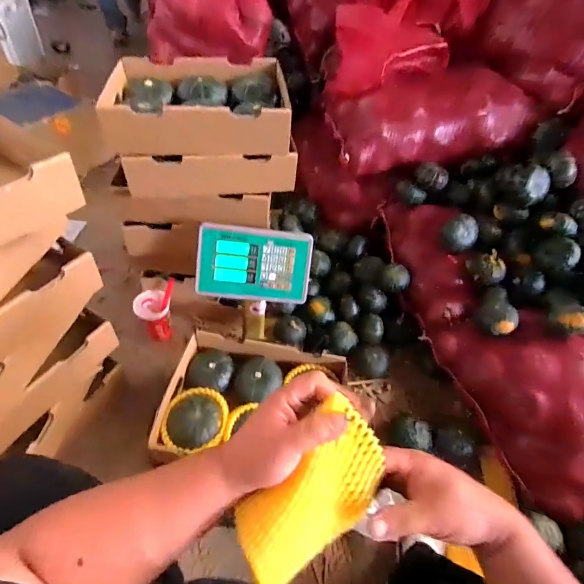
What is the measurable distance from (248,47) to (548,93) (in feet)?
3.054

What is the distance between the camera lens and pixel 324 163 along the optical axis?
1300mm

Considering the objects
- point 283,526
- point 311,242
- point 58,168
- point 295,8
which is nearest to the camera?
point 283,526

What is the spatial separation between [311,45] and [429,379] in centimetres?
144.6

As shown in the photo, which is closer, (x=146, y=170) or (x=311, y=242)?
(x=146, y=170)

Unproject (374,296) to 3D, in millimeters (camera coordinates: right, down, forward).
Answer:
(235, 13, 1033)

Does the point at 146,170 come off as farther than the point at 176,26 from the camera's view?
No

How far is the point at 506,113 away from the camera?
1098 mm

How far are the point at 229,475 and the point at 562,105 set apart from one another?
1.360 meters

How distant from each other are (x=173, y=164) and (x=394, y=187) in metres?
0.720

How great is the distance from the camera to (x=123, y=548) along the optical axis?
0.888ft

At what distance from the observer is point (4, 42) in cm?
164.3

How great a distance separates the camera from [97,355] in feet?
2.474

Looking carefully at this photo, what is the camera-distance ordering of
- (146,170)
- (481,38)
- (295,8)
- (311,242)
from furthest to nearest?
(295,8), (481,38), (311,242), (146,170)

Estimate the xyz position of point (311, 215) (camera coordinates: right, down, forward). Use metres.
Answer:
(0.069, -0.276, 1.301)

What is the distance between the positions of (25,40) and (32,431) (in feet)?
7.495

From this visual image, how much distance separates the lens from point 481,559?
29.8cm

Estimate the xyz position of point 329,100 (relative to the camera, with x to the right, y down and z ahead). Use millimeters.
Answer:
(135, -686, 1293)

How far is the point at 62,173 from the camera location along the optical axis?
51.6 centimetres

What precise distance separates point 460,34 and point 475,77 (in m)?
0.272

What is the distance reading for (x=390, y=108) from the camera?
112.5 centimetres

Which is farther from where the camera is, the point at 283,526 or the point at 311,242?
the point at 311,242

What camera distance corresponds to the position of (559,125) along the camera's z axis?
1.032 meters
